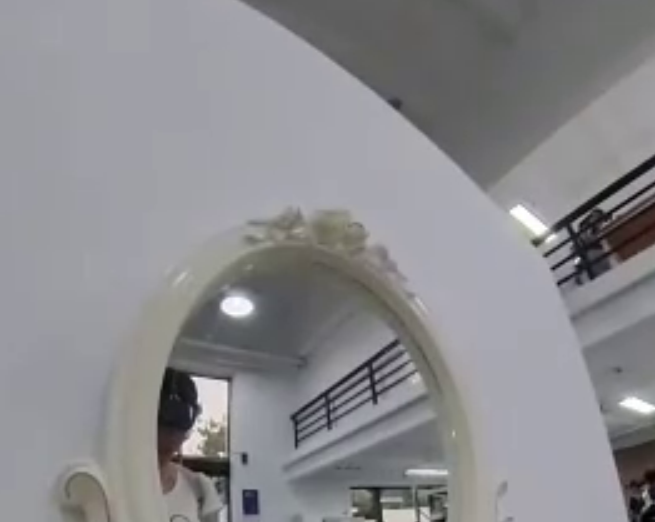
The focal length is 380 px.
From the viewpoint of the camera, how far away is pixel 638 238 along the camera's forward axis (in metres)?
2.914

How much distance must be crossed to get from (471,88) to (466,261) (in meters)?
3.944

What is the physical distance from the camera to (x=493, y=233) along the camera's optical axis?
1245 mm

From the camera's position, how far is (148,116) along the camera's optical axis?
671 millimetres

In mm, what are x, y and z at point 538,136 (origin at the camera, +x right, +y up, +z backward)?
(2460, 1659, -4415)

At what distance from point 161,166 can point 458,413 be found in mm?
621

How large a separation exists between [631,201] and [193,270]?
416.4 cm

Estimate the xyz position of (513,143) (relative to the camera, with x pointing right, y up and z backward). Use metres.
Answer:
(2.195, 1.550, -4.542)

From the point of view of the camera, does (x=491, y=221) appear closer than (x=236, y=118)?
No

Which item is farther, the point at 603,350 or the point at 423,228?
the point at 603,350

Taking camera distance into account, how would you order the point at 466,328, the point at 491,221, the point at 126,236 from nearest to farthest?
the point at 126,236
the point at 466,328
the point at 491,221

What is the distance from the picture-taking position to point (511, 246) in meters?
1.293

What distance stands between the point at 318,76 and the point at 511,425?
1.122 m

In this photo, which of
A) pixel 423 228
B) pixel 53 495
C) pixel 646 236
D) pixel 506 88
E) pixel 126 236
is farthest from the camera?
pixel 506 88

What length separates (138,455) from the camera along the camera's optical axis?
30.1cm

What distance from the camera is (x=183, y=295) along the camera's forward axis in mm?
436

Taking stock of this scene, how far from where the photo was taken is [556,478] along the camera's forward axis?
624mm

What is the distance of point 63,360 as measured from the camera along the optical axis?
0.344 m

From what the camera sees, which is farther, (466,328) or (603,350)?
(603,350)

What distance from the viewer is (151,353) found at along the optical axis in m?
0.374

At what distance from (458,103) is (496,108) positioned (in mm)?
431

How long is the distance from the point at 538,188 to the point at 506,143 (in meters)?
0.687

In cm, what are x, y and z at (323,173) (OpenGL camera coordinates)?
(-0.8, 18.2, -82.5)
